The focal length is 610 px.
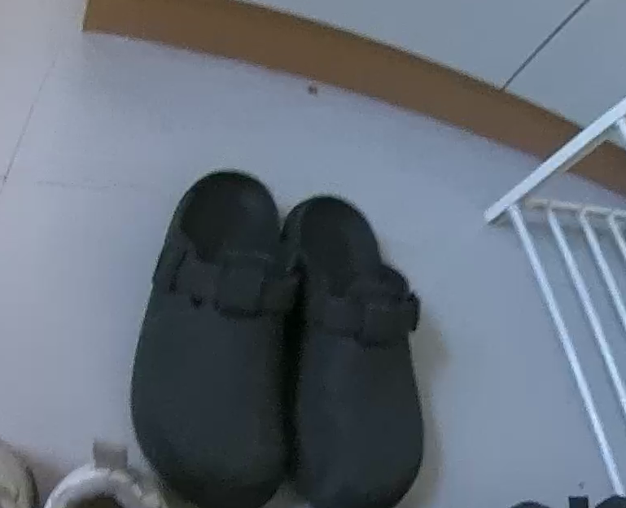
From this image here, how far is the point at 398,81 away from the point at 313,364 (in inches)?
14.80

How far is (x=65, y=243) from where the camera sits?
448 millimetres

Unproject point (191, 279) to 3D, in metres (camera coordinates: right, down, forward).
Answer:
(-0.078, 0.014, 0.380)

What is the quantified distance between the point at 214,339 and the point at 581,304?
0.436m

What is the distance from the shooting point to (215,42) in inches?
23.88

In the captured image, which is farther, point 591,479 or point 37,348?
point 591,479

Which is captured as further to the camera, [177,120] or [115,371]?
[177,120]

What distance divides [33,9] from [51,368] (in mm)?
413

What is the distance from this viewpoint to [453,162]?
2.185ft

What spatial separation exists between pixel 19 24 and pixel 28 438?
0.432 meters

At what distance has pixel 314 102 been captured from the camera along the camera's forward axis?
2.076ft

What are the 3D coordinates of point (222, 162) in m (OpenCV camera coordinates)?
(-0.084, -0.085, 0.545)

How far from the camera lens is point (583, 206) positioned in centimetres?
65.9

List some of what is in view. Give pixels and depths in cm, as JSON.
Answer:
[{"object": "brown skirting", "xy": [318, 50], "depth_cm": 61.6}]

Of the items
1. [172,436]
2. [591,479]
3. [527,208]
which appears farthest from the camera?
[527,208]

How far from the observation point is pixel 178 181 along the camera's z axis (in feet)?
1.692

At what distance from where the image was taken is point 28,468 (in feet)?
1.070

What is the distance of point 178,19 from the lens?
578 mm
